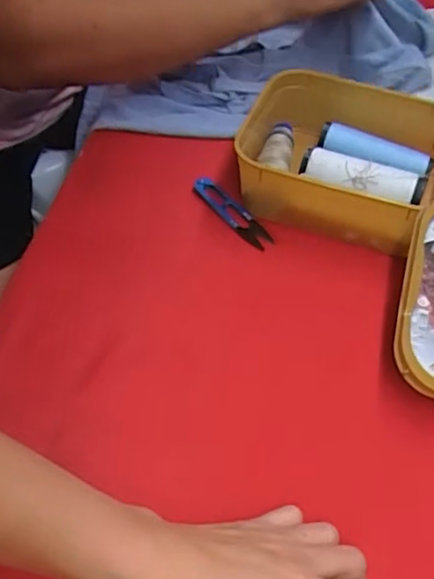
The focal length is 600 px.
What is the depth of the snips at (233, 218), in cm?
55.2
